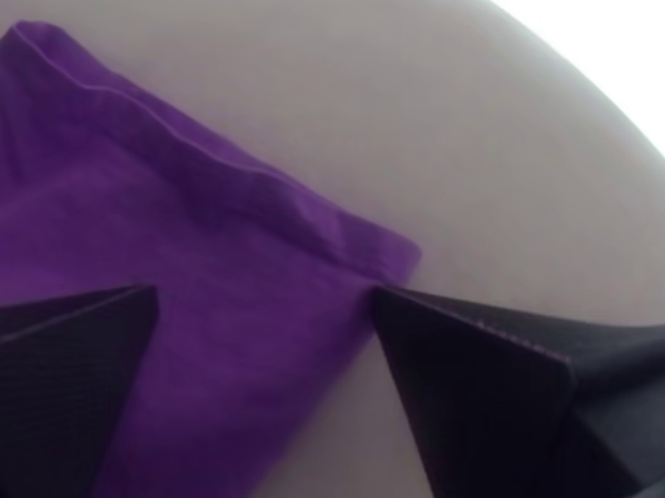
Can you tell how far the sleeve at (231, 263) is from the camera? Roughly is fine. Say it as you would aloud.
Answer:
Five inches.
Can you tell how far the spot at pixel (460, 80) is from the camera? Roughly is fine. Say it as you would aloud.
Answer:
Five inches.
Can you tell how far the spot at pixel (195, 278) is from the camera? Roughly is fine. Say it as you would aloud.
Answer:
Five inches.
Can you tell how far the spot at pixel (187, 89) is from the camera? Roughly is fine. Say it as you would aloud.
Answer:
Five inches.
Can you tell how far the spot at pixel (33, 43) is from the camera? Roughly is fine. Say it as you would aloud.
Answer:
Five inches.
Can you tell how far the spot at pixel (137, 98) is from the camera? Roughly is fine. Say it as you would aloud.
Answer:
Five inches.
